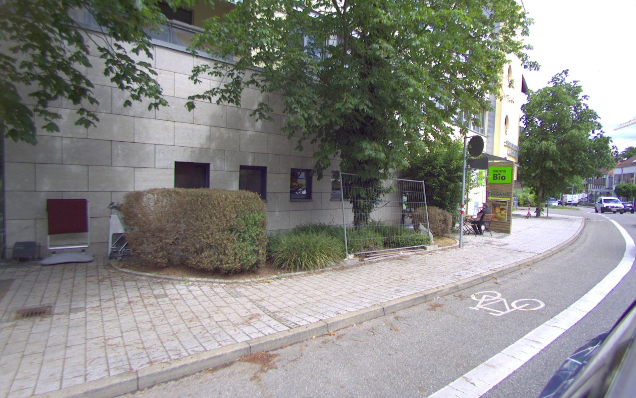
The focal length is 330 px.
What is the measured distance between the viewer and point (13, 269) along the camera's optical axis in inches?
215

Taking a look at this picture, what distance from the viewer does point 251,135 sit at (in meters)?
8.48

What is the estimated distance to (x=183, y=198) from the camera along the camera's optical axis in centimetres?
570

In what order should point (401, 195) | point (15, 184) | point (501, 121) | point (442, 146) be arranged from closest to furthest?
point (15, 184), point (442, 146), point (401, 195), point (501, 121)

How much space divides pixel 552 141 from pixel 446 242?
18.2 meters

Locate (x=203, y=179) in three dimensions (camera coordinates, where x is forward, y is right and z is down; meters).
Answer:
(7.98, -2.67, -0.36)

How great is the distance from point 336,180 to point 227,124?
3.01 metres

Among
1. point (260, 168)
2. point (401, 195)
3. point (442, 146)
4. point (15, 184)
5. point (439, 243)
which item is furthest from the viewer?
point (401, 195)

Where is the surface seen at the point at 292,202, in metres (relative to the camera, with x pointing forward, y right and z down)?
(9.34, -0.61, 0.21)

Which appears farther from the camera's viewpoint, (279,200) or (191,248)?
(279,200)

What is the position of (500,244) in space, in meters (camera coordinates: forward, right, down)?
(10.64, 6.05, 1.52)

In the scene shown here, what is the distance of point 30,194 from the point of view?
19.9 feet

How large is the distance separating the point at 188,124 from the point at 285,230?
10.9ft

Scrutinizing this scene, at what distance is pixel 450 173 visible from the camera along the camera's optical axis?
1129 centimetres

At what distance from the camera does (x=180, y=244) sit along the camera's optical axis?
18.9ft

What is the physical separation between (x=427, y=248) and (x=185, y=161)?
660 centimetres

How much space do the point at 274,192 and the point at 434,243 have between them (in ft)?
15.7

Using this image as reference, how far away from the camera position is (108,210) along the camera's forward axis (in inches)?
262

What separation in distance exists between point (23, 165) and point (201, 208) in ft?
11.5

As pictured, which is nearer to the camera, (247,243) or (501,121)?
(247,243)

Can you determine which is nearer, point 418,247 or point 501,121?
point 418,247

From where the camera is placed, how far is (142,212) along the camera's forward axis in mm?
5388

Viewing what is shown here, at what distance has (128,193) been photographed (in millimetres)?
5630
